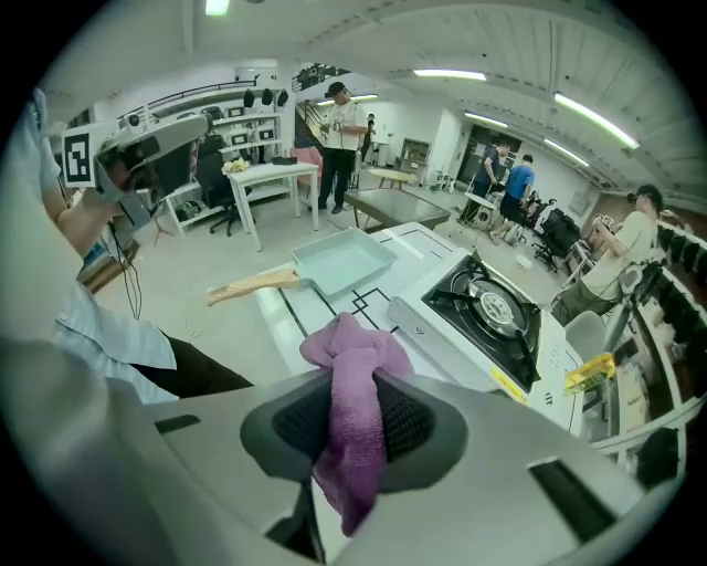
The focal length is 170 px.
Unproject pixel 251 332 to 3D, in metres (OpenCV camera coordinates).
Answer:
(-0.801, 0.345, 1.124)

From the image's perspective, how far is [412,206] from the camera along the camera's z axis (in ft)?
3.850

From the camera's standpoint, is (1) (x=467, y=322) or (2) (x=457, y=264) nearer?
(1) (x=467, y=322)

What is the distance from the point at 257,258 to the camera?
1.636 metres

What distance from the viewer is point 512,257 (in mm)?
2334

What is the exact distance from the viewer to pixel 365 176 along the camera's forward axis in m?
4.287

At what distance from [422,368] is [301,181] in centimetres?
381.0

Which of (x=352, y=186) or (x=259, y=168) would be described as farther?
(x=352, y=186)

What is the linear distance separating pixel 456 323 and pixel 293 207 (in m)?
2.968

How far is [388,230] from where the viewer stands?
0.559m

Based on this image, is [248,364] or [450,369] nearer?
[450,369]

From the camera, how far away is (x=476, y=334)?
8.38 inches

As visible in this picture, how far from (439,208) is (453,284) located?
1.278 m

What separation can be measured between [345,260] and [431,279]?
221 mm

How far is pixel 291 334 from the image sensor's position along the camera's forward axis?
10.88 inches

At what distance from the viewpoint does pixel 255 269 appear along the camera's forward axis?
1.526 meters

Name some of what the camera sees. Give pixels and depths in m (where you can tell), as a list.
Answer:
- cloth [357, 416]
- stove [486, 305]: 0.251 m

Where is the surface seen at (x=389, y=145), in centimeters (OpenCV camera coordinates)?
(107.7, -469.1, 451.8)
